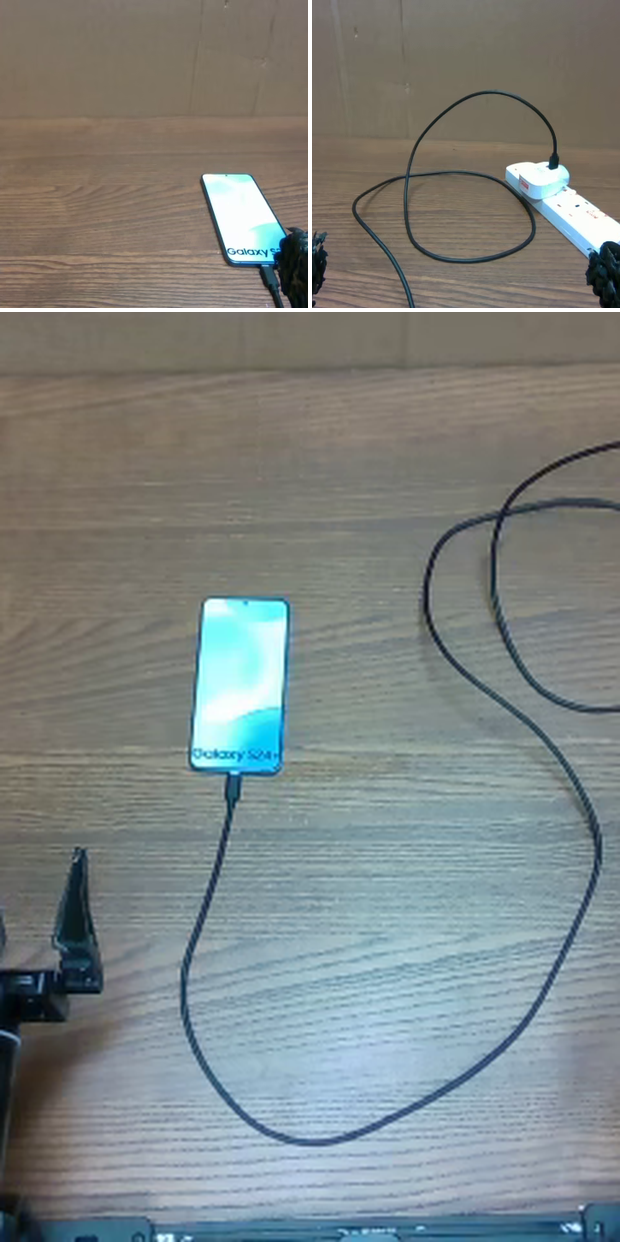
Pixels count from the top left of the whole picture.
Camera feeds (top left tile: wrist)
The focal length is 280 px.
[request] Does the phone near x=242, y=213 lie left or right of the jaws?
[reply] right
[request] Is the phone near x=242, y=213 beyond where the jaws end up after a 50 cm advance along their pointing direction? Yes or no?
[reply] no
